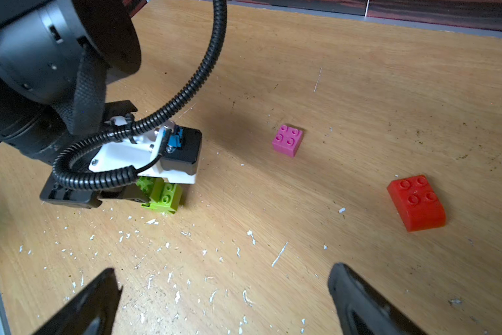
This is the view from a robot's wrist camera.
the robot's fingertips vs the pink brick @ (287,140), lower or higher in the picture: lower
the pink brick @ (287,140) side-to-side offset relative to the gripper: right: 9.0 cm
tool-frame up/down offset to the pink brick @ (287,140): down: 3.5 cm
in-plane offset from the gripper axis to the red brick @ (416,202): right: 19.6 cm and down: 5.4 cm
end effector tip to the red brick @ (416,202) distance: 23.5 cm
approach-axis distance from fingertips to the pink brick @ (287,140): 21.2 cm
